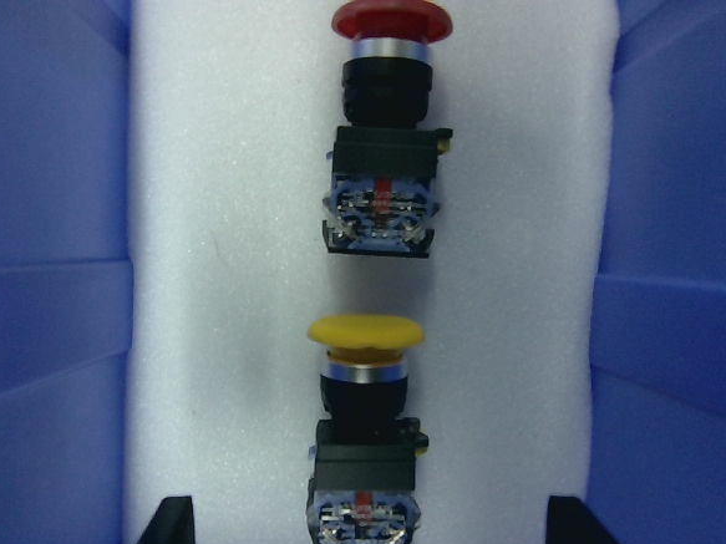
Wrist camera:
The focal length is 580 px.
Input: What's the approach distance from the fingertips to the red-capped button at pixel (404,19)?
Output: 2.9 cm
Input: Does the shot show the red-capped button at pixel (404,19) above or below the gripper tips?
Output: above
